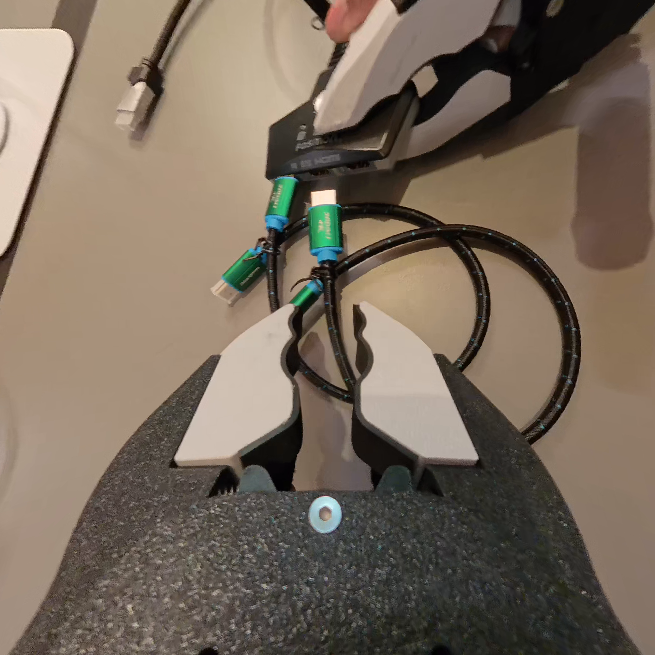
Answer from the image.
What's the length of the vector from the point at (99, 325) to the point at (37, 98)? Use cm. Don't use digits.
Twenty-two centimetres.
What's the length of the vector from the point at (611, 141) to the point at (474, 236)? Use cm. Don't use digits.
Nine centimetres.
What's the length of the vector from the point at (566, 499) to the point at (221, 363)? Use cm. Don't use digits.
Eighteen centimetres.
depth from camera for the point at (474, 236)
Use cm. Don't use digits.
Sixteen centimetres.
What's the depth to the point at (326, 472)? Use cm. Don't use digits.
Seventeen centimetres.
